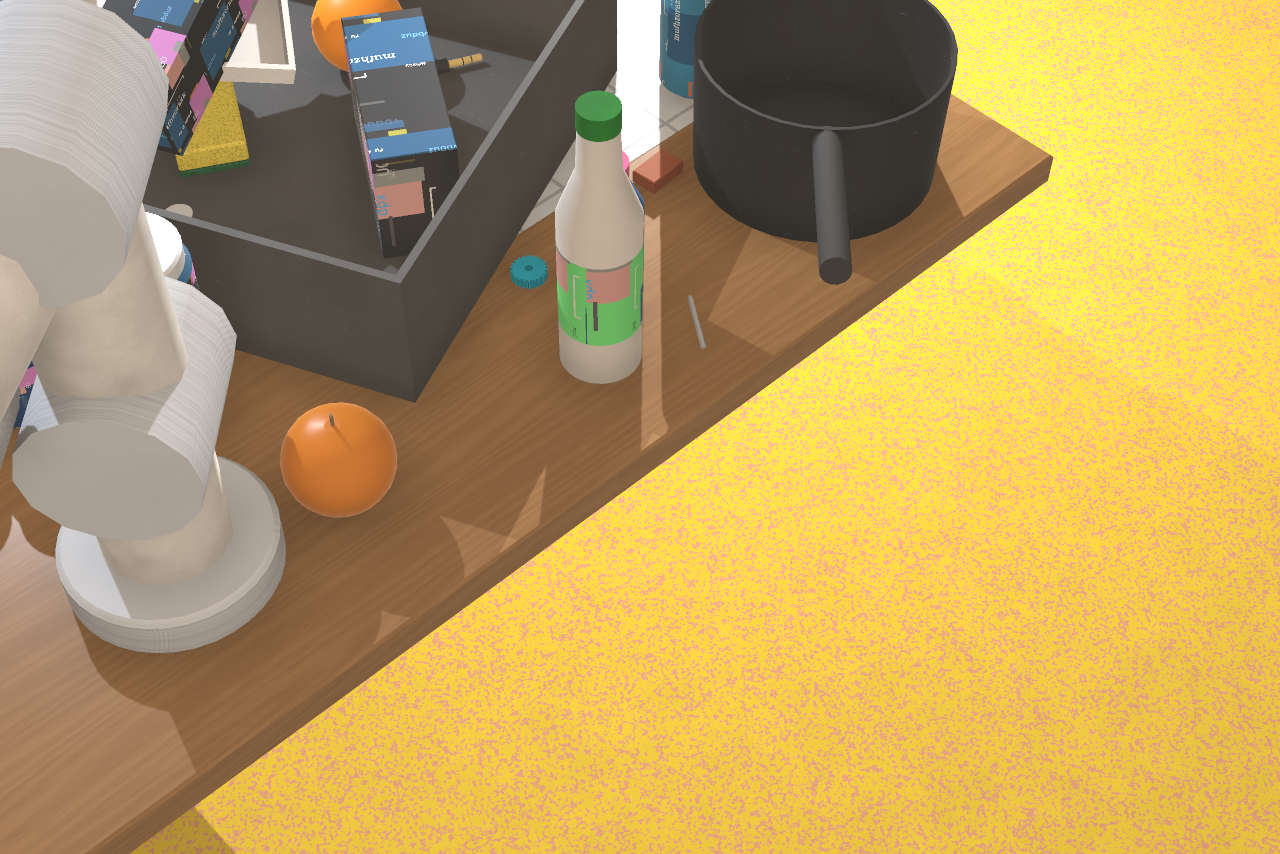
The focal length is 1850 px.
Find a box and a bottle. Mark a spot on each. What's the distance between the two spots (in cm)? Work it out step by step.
Box: pixel (400, 123), depth ≈ 135.4 cm
Bottle: pixel (599, 251), depth ≈ 122.8 cm
Difference in the image plane ≈ 18.3 cm
Depth difference = 135.4 − 122.8 = 12.6 cm
Total distance = √(difference in the image plane² + depth difference²) = √(18.3² + 12.6²) = 22.2 cm
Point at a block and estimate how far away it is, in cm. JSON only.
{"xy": [657, 171], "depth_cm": 145.8}
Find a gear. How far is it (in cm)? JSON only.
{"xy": [528, 272], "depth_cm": 138.9}
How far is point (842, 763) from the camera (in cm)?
194.7
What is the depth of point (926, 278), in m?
2.417
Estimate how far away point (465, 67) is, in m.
1.553
